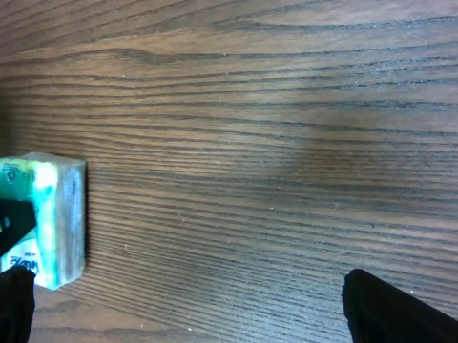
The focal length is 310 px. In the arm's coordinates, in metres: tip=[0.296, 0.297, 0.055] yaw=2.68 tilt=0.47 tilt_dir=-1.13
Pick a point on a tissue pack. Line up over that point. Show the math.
Tissue pack: pixel (38, 177)
Spot straight below the gripper: (244, 223)
Gap right in the image ≈ -0.115 m
Gap up in the image ≈ 0.018 m
Image right, in the arm's axes = (cos(yaw), sin(yaw)) = (cos(2.68), sin(2.68)) = (-0.895, 0.445)
Image up, in the arm's axes = (-sin(yaw), cos(yaw)) = (-0.445, -0.895)
Move = gap right · image right + gap up · image up = -0.115 · (-0.895, 0.445) + 0.018 · (-0.445, -0.895) = (0.095, -0.067) m
Target = tip + move = (0.296, 0.297) + (0.095, -0.067) = (0.391, 0.230) m
Distance to move = √(0.095² + (-0.067)²) = 0.116 m
Lined up before the move (within 0.02 m)? 0.116 ≥ 0.02, so no
